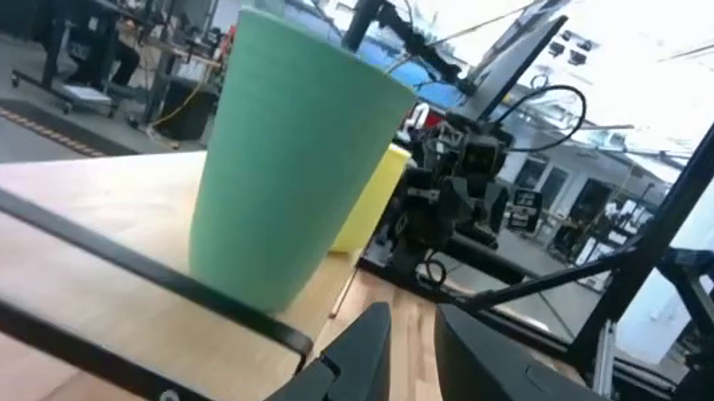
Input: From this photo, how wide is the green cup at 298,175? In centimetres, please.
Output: Around 7.1 centimetres
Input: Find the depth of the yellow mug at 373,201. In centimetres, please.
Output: Around 32.8 centimetres
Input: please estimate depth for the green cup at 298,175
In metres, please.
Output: Around 0.187 metres
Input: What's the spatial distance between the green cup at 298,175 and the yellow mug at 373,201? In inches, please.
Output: Around 5.7 inches
